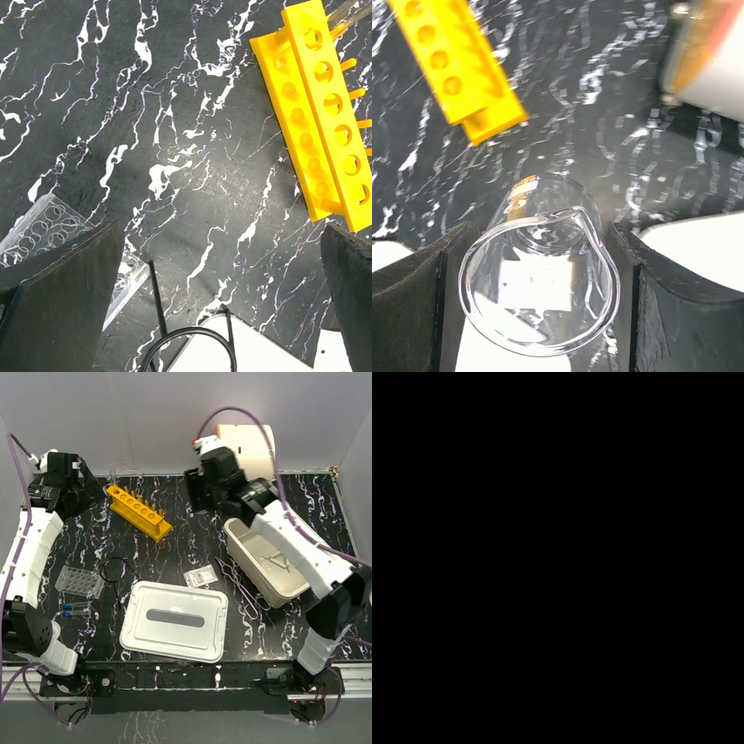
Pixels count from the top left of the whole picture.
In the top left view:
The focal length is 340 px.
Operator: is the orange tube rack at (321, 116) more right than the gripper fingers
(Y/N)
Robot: Y.
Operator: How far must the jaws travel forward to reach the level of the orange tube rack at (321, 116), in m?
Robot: About 0.178 metres.
